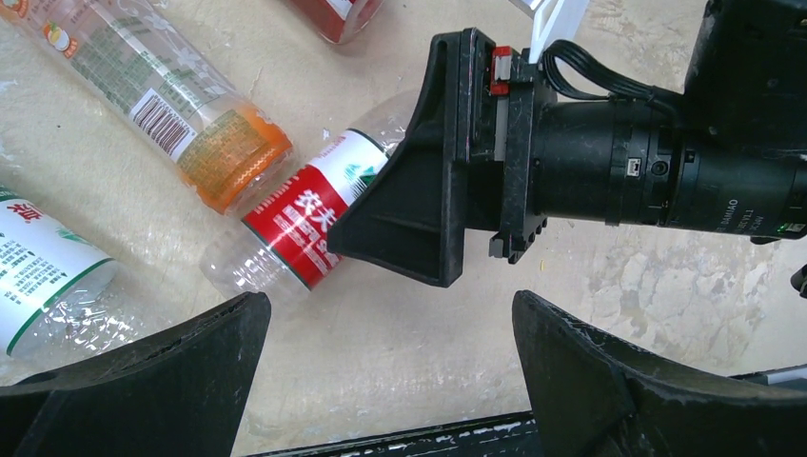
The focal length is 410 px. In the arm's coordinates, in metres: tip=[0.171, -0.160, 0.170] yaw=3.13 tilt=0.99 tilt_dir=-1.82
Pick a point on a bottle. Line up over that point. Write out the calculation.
Bottle: at (110, 40)
Where the gripper would land: (321, 287)
Offset right in the picture ≈ -0.124 m
Offset up in the picture ≈ 0.131 m
Picture right, in the arm's axes = (cos(yaw), sin(yaw)) = (cos(3.13), sin(3.13)) = (-1.000, 0.012)
Picture up, in the arm's axes = (-sin(yaw), cos(yaw)) = (-0.012, -1.000)
Move = offset right · picture right + offset up · picture up = -0.124 · (-1.000, 0.012) + 0.131 · (-0.012, -1.000) = (0.122, -0.132) m
Goal = tip + move = (0.171, -0.160) + (0.122, -0.132) = (0.293, -0.292) m
Distance to move = √(0.122² + (-0.132)²) = 0.180 m
Lined up before the move (within 0.02 m)? 0.180 ≥ 0.02, so no
